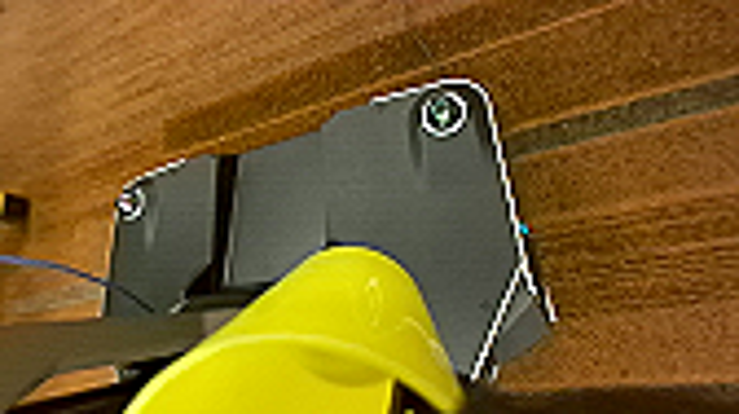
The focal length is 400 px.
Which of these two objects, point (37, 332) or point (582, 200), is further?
point (582, 200)

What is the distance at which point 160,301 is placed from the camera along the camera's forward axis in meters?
0.600

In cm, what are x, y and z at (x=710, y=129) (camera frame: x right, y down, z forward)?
(53.0, -12.1, 61.5)

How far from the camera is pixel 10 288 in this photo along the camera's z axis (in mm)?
1244

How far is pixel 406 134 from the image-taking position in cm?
49.1

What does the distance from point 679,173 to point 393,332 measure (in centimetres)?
70.2

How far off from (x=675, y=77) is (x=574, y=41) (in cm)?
17.1

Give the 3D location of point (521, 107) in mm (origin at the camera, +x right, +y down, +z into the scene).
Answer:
(281, -183, 731)

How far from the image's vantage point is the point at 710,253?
0.588 metres

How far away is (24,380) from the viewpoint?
23.7cm

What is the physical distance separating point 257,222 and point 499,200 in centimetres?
35.9

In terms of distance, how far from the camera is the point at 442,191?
461 mm

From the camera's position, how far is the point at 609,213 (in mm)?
646

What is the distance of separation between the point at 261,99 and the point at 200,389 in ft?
3.110

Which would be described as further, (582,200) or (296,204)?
(582,200)

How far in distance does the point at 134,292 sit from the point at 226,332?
0.635 m

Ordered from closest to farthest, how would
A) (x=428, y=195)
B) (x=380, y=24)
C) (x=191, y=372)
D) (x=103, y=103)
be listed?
1. (x=191, y=372)
2. (x=428, y=195)
3. (x=380, y=24)
4. (x=103, y=103)

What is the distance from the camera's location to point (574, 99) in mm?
700

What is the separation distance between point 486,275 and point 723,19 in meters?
0.619

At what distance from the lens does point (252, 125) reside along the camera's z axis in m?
0.972

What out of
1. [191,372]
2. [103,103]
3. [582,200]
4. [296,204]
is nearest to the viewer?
[191,372]

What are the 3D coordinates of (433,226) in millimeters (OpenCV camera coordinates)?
(74, 22, 457)
